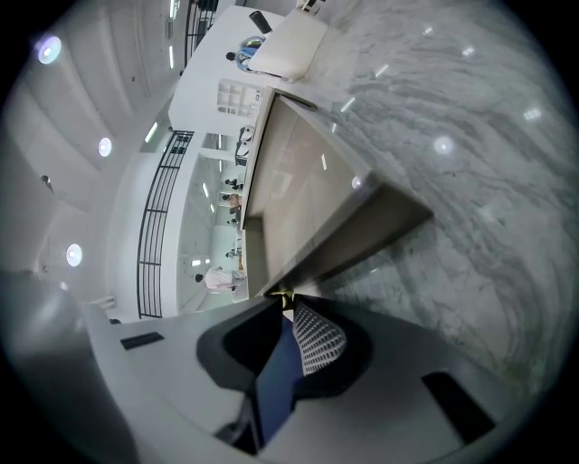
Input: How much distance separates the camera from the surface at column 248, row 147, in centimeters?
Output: Roughly 354.9 cm.
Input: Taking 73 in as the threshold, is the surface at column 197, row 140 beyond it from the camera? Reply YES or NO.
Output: YES
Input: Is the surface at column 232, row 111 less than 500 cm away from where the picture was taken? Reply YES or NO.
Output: YES
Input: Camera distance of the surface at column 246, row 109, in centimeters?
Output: Roughly 302.5 cm.
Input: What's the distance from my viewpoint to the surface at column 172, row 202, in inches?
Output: Looks like 123.6 in.
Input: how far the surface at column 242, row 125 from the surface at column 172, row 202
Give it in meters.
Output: Just about 3.173 m.
